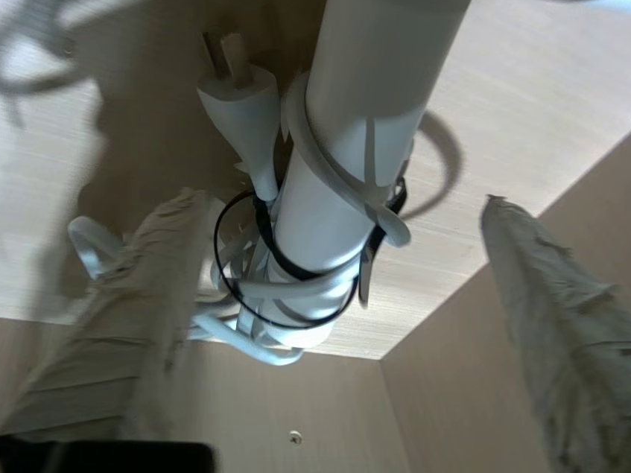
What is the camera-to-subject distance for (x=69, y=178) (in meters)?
0.18

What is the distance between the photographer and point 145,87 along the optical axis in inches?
6.54

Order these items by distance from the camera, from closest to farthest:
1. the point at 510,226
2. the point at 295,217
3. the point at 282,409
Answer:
1. the point at 510,226
2. the point at 295,217
3. the point at 282,409

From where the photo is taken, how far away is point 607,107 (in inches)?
7.74

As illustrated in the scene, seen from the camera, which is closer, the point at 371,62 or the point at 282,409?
the point at 371,62

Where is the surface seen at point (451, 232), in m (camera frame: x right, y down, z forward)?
(0.067, -0.002, 0.242)

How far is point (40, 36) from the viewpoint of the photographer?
148mm

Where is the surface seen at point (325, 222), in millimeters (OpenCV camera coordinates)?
(3, -4, 154)

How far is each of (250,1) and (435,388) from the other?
0.745ft

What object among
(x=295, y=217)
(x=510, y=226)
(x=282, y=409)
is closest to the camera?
(x=510, y=226)

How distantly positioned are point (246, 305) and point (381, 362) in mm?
171

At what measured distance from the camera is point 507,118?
0.19 metres

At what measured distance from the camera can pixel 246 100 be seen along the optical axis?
0.501ft

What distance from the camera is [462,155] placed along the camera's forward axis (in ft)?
0.68

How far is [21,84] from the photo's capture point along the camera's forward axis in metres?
0.16

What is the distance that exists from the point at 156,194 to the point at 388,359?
0.20 metres

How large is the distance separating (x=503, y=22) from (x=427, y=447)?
227 millimetres

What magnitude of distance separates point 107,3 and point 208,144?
5.9cm

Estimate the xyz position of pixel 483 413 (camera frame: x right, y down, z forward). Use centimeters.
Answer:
(8.7, 9.2, 25.0)

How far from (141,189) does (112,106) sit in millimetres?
39

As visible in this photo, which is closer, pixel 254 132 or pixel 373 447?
pixel 254 132

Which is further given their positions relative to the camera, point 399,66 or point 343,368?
point 343,368

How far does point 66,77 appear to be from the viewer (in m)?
0.16
